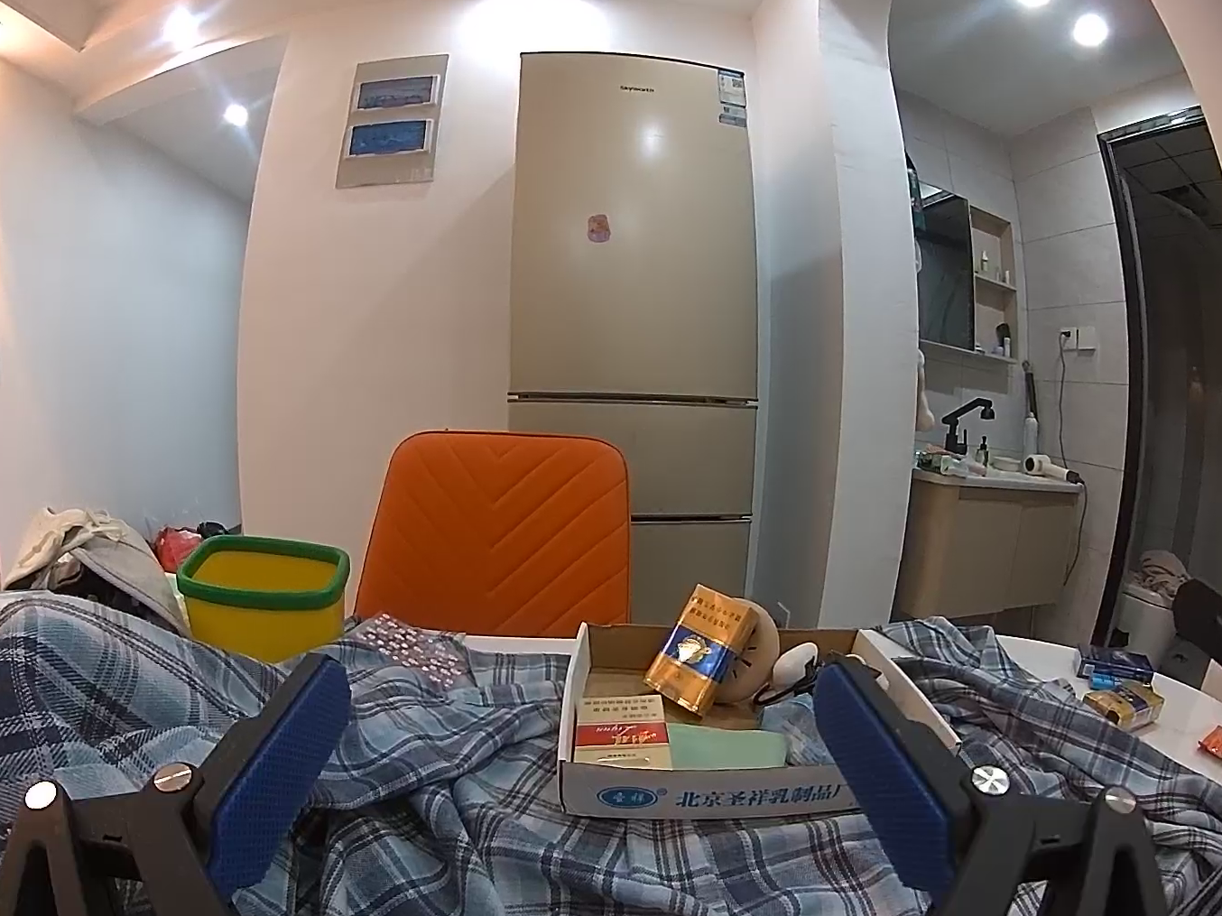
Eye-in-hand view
### How long is the gold-and-blue carton at [688, 671] in reality in cm? A rough figure will do.
9 cm

### Say the depth of the gold-and-blue carton at [688, 671]. Use cm. A rough figure will do.
38 cm

### I need to know which of the cardboard box at [613, 655] and the fridge at [633, 248] is farther from the camera.
The fridge

